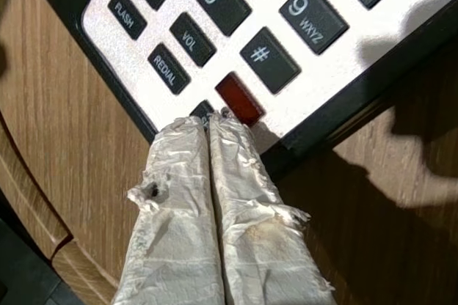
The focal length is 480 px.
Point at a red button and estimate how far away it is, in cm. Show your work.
Position in the image: (232, 91)
Edge pixels: (223, 80), (256, 122)
Span in the image = sqrt((256 - 223)^2 + (122 - 80)^2) = 53 px
Physical span: about 1.6 cm
Depth = focal length * physical span / span in the image = 480 * 1.6 / 53 = 14.5 cm
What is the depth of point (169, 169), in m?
0.102
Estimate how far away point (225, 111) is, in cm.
14.2
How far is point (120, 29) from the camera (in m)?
0.161
